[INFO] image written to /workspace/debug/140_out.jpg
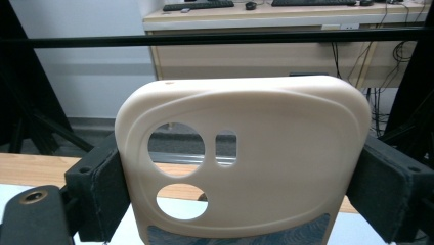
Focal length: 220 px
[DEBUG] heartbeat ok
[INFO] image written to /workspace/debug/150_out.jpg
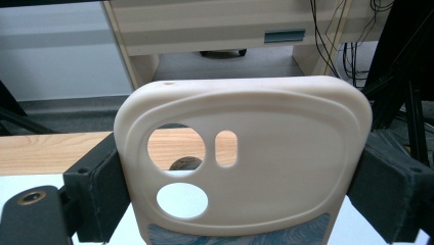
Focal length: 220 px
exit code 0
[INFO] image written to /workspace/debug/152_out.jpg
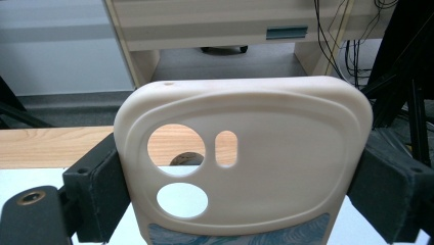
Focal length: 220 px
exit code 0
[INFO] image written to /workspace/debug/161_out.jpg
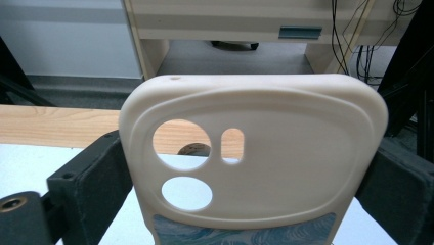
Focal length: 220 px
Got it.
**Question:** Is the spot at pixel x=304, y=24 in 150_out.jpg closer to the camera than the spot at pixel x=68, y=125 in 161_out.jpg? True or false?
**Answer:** false

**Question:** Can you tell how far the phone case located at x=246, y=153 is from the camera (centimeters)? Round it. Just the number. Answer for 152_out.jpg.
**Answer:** 7

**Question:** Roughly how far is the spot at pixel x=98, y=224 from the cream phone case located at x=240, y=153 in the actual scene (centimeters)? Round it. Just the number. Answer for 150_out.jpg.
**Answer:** 5

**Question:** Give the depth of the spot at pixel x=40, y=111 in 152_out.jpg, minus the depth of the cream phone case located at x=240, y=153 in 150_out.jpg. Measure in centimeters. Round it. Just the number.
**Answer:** 139

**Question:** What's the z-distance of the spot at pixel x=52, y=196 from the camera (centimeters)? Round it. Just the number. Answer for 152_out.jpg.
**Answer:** 6

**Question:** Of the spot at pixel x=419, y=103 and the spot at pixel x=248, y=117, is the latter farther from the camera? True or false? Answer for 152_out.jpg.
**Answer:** false

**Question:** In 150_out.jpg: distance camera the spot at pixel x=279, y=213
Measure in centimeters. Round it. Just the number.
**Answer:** 8

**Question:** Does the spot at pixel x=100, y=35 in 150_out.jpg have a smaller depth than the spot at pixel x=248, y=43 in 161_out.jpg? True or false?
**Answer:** true

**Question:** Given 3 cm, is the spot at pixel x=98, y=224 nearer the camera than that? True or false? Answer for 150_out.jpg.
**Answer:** false

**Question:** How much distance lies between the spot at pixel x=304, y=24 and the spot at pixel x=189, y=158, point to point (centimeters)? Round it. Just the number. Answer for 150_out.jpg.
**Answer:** 113

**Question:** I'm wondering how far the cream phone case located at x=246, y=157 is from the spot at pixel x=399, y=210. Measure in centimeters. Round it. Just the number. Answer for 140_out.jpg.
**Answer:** 5

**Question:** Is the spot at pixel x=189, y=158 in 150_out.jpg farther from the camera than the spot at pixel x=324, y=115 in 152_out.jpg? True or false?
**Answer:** true

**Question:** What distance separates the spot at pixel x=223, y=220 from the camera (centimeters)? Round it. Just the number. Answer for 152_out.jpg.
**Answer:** 8

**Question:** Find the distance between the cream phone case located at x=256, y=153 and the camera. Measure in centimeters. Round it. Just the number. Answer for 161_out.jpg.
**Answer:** 7

